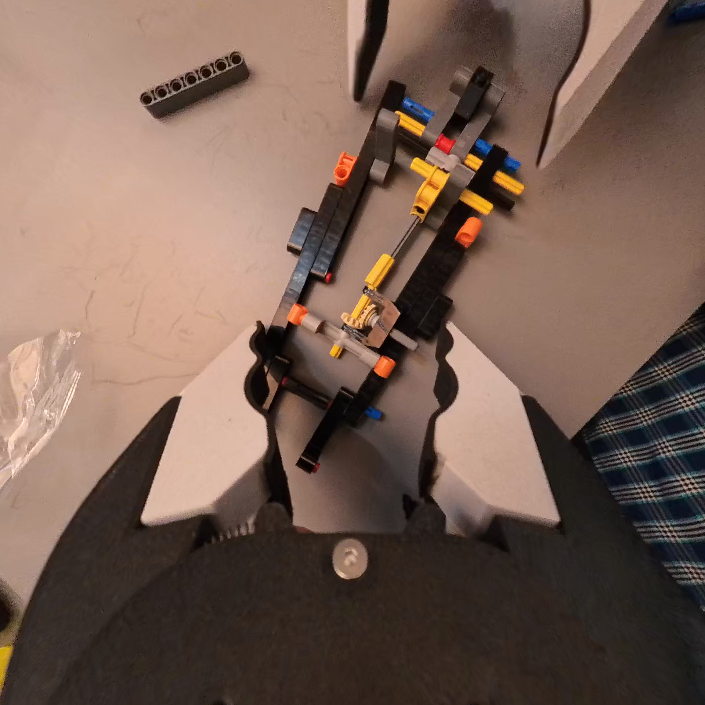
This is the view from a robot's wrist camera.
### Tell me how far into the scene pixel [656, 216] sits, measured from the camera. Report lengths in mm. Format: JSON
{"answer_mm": 147}

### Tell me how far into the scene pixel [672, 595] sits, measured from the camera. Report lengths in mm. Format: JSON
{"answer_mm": 163}

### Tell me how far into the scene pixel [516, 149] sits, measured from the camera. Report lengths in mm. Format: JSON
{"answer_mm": 149}

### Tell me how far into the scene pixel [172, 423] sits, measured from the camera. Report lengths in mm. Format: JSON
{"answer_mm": 79}

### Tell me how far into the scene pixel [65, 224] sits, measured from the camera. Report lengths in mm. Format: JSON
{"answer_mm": 157}

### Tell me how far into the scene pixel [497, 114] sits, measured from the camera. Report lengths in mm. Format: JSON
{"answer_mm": 149}

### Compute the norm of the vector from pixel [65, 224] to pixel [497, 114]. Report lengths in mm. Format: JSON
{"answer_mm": 231}

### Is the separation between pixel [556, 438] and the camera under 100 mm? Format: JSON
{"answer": true}

